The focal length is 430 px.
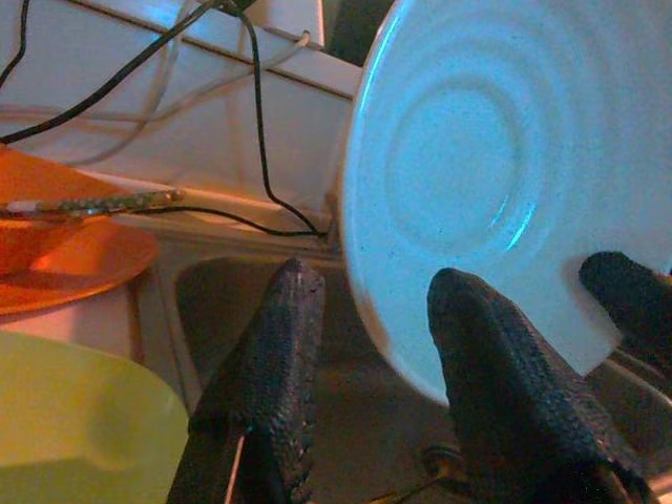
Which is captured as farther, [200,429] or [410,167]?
[410,167]

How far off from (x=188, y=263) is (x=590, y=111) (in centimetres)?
35.8

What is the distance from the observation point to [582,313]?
0.173m

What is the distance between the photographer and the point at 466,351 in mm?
77

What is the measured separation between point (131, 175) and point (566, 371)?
51.4 cm

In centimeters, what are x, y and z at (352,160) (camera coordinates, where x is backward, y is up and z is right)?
(-9.2, 2.2, 0.4)

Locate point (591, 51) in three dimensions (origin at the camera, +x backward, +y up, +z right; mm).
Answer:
(-148, 75, 92)

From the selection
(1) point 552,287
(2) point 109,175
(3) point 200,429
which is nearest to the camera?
(3) point 200,429

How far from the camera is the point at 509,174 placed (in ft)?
0.528

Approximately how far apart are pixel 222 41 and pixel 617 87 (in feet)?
1.361

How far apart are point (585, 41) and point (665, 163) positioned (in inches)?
2.32

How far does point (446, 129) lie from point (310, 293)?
8.7cm

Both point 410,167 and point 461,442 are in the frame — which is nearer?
point 461,442

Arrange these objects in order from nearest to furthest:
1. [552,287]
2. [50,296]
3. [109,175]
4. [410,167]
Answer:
[410,167]
[552,287]
[50,296]
[109,175]

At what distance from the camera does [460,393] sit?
7.7 centimetres

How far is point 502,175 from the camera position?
0.523 ft

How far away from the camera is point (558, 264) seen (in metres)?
0.174

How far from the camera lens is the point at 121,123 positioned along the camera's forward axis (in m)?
0.458

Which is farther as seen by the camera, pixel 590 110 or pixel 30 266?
pixel 30 266

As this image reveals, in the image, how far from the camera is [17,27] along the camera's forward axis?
0.384 m

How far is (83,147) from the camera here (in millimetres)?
451

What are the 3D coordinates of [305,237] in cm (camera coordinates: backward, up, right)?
(-58.9, 3.0, -4.3)
